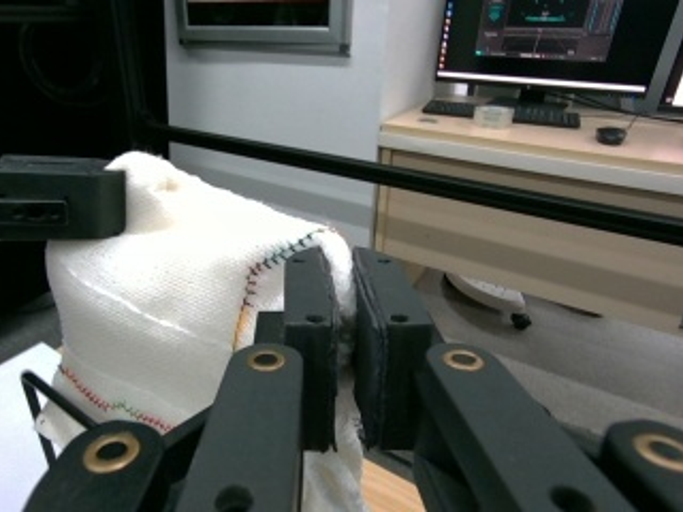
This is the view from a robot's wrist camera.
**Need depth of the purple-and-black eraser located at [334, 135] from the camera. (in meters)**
not in view

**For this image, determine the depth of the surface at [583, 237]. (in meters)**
approx. 1.22 metres

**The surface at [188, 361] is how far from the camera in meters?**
approx. 0.13 metres

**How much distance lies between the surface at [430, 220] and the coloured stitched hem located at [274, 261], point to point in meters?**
approx. 1.33 metres

